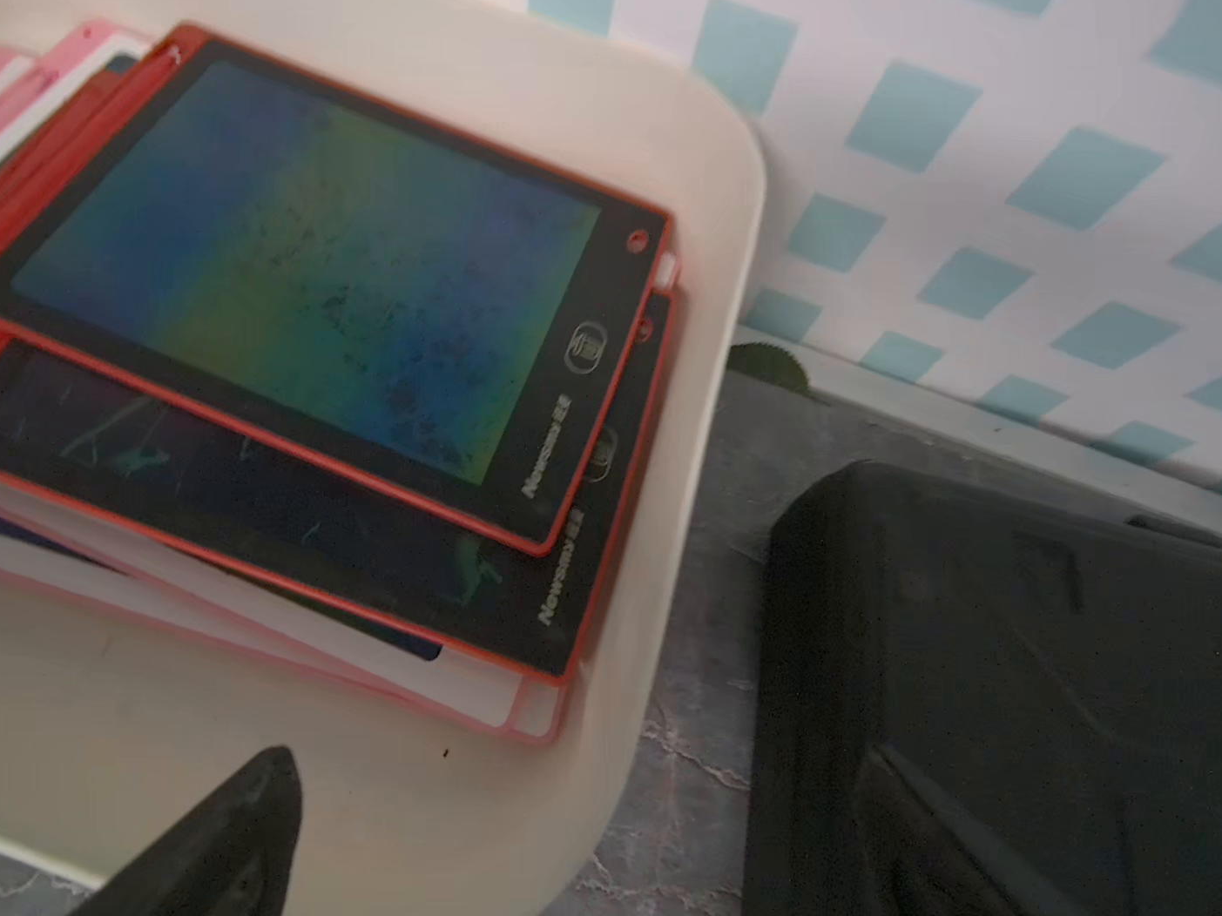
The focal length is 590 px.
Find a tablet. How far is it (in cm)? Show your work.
Position in the image: (369, 290)
Edges: (55, 157), (612, 389)
Span in pixels = √((612 − 55)² + (389 − 157)²) = 603 px
Real span ≈ 21.9 cm
Distance from the camera = focal length × real span / span in pixels = 590 × 21.9 / 603 = 21.4 cm
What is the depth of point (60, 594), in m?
0.196
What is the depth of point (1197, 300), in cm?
22.0
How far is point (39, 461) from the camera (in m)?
0.183
